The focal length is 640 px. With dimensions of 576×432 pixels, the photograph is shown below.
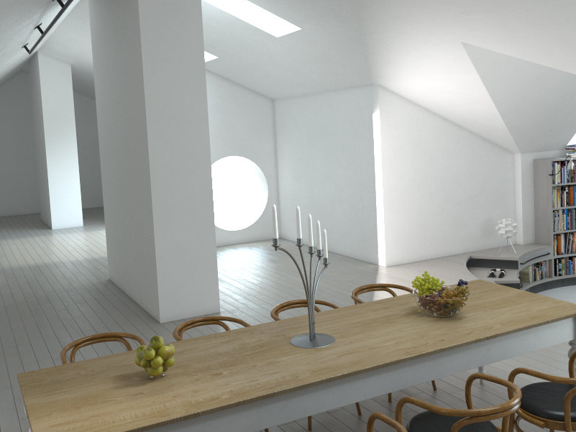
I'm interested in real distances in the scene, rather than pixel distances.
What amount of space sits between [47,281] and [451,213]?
20.1 feet

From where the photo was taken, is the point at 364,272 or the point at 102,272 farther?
the point at 102,272

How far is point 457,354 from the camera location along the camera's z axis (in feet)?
12.0

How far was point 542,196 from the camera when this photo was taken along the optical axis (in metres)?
10.2

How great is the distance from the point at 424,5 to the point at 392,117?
10.3ft

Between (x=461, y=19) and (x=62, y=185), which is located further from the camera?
(x=62, y=185)

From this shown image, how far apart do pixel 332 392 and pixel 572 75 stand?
6489 millimetres

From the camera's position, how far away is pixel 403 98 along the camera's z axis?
9.12 m

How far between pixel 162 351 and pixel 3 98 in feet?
55.2

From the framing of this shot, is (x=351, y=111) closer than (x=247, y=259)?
Yes

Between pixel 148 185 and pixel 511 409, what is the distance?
4.86 meters

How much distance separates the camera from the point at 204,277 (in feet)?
23.8

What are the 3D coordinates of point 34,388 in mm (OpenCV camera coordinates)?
(-1290, 875, 3298)

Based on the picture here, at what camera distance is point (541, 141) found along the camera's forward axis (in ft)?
32.5

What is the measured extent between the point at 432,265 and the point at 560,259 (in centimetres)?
252

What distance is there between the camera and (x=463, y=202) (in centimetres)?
981

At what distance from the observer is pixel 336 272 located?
9.04m

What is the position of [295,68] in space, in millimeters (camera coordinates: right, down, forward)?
(118, -2196, 9387)

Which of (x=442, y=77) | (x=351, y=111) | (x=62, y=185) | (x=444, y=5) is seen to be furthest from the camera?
(x=62, y=185)

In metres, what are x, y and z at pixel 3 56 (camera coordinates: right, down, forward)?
(-4.21, -2.37, 9.34)

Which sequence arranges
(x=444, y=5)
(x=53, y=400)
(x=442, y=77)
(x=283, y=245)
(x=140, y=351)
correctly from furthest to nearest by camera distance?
(x=283, y=245), (x=442, y=77), (x=444, y=5), (x=140, y=351), (x=53, y=400)

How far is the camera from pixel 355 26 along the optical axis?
7.06 metres

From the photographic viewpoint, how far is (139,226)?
7.51 m
